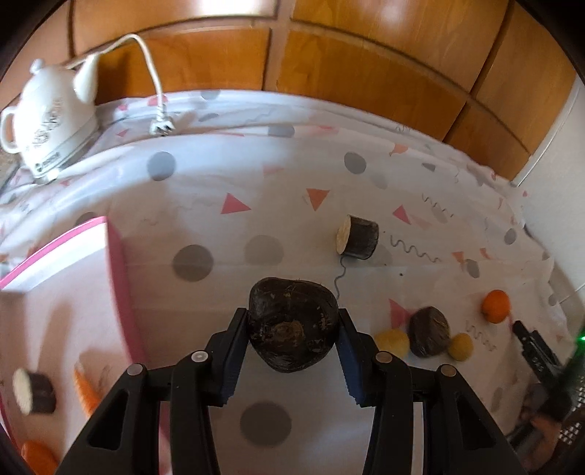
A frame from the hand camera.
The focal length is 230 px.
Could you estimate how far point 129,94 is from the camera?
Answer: 0.237 m
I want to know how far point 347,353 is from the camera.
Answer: 0.085 m
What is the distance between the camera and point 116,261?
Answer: 0.120 m
